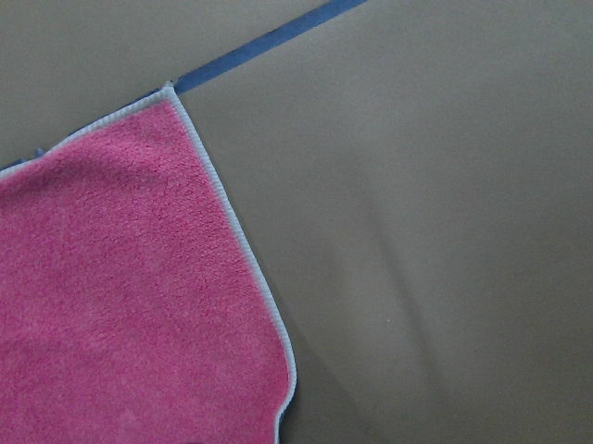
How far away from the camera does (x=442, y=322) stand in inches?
9.95

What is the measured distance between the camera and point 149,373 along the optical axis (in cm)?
26.6

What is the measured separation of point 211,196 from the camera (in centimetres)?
26.5

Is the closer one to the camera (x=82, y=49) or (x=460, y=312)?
(x=460, y=312)

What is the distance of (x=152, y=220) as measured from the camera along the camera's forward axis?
0.27 metres

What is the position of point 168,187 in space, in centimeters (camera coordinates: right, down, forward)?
(-8.0, -2.1, 26.7)

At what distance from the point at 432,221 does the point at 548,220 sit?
67 mm

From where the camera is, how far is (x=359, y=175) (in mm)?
258

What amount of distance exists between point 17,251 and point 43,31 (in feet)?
0.47

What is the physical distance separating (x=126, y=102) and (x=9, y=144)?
0.08 meters

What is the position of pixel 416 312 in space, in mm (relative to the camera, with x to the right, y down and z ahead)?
(71, 55, 254)

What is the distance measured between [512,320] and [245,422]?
6.73 inches

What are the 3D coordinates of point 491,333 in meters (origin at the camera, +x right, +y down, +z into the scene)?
(0.114, 0.066, 0.250)

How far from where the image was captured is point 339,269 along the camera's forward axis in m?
0.26

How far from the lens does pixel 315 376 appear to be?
259 mm

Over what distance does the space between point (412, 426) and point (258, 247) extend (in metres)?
0.14

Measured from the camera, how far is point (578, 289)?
0.25m

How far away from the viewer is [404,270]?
255 mm

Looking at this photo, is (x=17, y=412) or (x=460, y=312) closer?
(x=460, y=312)

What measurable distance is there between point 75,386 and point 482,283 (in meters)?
0.26

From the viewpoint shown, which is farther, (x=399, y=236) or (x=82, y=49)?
(x=82, y=49)
